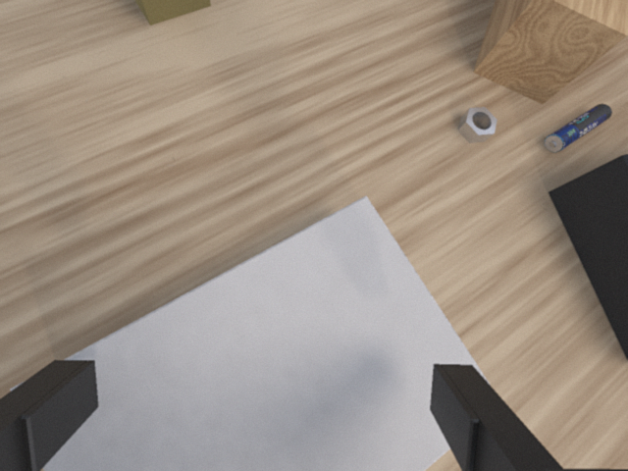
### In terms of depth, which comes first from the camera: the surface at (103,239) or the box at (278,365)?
The box at (278,365).

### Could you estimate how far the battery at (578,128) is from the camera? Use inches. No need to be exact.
About 8 inches.

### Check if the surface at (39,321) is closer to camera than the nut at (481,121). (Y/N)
Y.

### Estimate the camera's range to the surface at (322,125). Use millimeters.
About 179 millimeters.

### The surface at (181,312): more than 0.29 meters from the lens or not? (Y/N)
N.

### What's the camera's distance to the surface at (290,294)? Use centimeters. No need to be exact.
About 12 centimeters.

